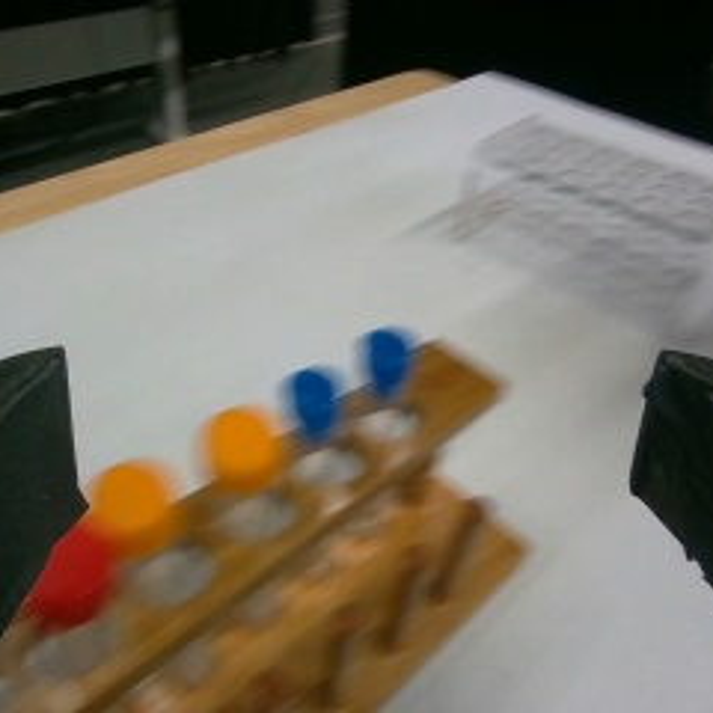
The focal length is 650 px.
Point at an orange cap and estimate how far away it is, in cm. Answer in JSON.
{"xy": [245, 438], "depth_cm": 16.0}
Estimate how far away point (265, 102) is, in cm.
225.9
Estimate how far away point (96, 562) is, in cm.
14.2
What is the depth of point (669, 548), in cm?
28.6
